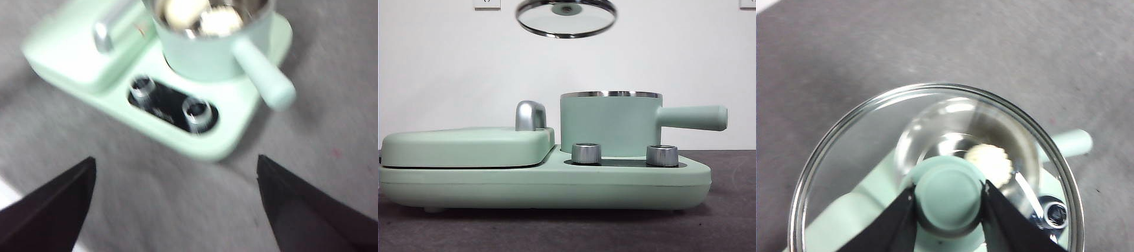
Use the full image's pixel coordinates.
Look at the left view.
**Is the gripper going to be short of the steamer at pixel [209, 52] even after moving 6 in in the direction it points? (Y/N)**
Y

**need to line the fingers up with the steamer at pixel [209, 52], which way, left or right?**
Right

